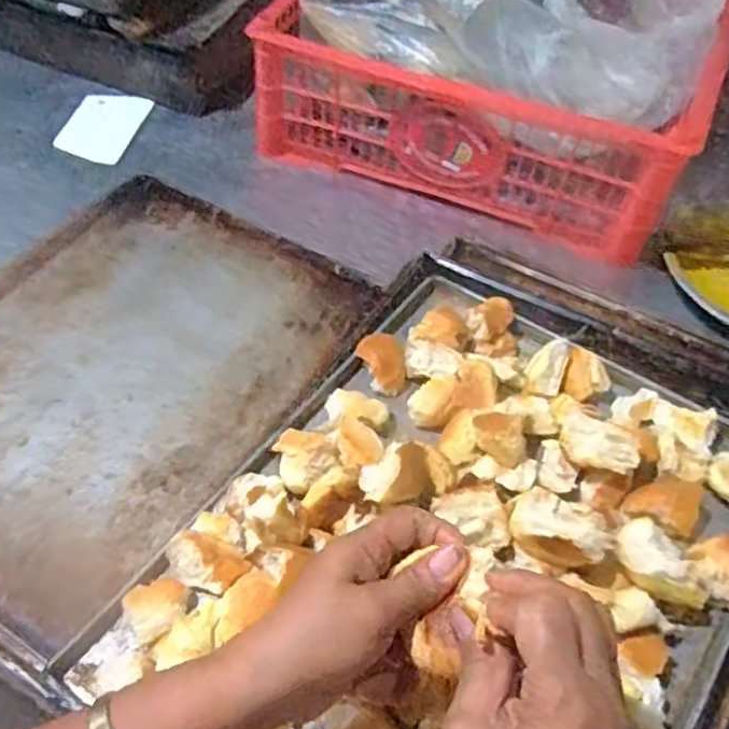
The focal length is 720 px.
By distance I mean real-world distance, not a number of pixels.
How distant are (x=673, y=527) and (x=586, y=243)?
343 millimetres

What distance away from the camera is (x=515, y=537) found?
1.514ft

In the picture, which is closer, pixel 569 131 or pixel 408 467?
pixel 408 467

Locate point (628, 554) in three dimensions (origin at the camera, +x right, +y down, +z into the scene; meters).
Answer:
(0.158, 0.118, 0.448)

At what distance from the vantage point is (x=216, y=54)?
858mm

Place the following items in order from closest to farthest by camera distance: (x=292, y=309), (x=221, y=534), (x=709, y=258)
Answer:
1. (x=221, y=534)
2. (x=292, y=309)
3. (x=709, y=258)

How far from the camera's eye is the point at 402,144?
2.528ft

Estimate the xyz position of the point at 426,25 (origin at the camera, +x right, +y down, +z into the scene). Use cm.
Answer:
(5.4, -32.3, 73.4)

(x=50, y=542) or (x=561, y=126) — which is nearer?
(x=50, y=542)

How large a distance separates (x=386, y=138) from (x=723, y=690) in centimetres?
57.0

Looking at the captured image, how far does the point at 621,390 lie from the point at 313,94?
16.58 inches

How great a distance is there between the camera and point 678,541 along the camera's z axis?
0.496m

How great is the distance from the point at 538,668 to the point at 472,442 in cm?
25.3

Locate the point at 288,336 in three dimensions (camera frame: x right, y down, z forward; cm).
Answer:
(-7.4, -2.3, 65.8)

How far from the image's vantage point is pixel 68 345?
2.073 feet

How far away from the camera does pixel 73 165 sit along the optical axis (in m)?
0.815

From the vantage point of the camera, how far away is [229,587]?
441 millimetres

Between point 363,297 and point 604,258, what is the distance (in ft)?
0.795

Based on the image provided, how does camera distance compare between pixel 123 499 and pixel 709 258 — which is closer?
pixel 123 499

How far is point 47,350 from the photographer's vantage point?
24.77 inches

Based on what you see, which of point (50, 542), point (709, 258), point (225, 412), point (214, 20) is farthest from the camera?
point (214, 20)

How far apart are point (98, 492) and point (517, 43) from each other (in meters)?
0.561

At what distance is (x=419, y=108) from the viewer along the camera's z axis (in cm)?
73.2
